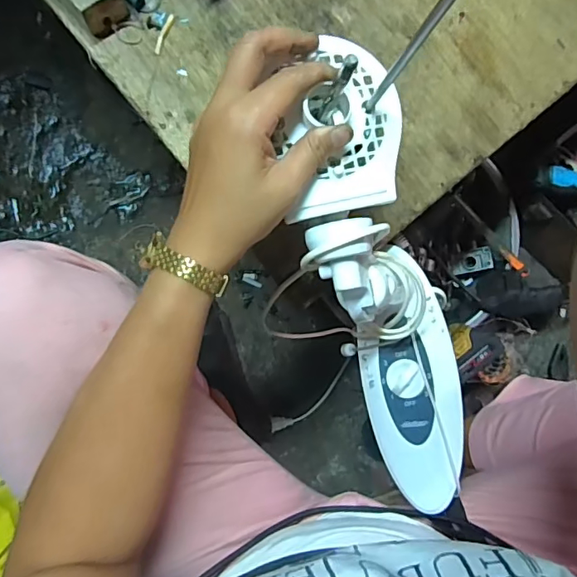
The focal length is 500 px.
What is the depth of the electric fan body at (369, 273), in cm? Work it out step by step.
Edge pixels: (319, 34), (430, 514)
True size ≈ 40.1 cm
Size in the image = √((430 - 319)² + (514 - 34)²) = 493 px
Distance = focal length × true size / size in the image = 500 × 40.1 / 493 = 40.7 cm
